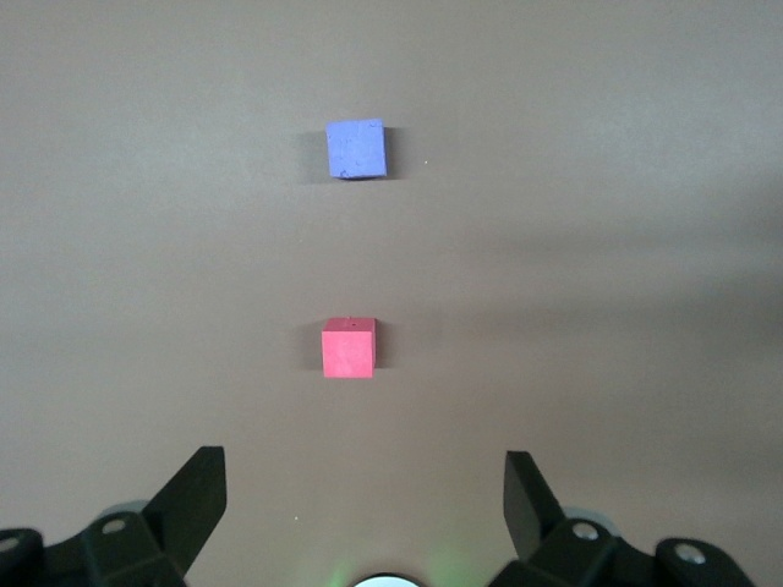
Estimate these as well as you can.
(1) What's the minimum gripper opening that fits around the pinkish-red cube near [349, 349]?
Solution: 65 mm
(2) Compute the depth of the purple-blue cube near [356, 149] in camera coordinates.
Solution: 518 mm
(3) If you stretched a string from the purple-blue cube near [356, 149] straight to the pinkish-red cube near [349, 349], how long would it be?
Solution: 231 mm
